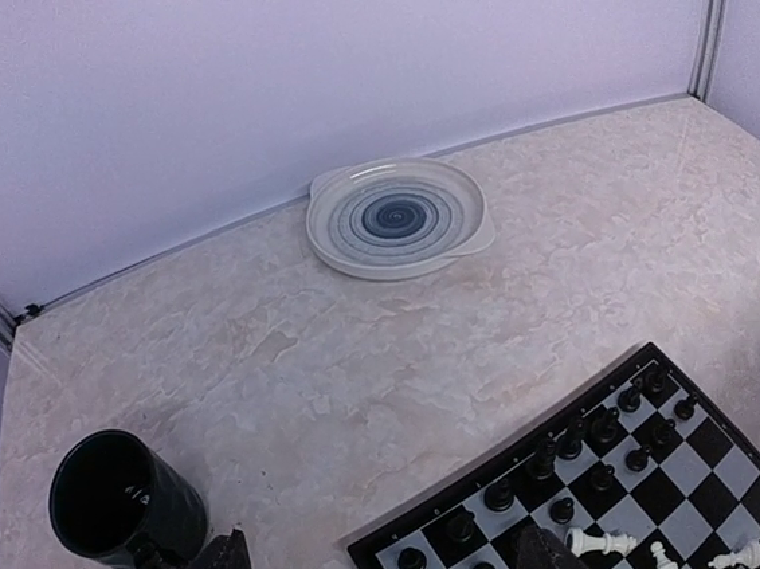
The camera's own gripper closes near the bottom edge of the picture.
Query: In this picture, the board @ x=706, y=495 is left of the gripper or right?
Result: Right
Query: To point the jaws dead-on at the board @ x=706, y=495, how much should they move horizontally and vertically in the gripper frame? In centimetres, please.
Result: Right by 22.6 centimetres, down by 13.2 centimetres
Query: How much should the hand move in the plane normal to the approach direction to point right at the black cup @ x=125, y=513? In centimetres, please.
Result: Left by 19.1 centimetres, down by 17.8 centimetres
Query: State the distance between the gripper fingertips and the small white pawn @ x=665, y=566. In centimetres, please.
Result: Roughly 23.7 centimetres
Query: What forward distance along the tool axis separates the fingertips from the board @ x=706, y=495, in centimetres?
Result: Roughly 11.4 centimetres
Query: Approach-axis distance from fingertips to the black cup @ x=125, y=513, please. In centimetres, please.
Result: Roughly 15.0 centimetres
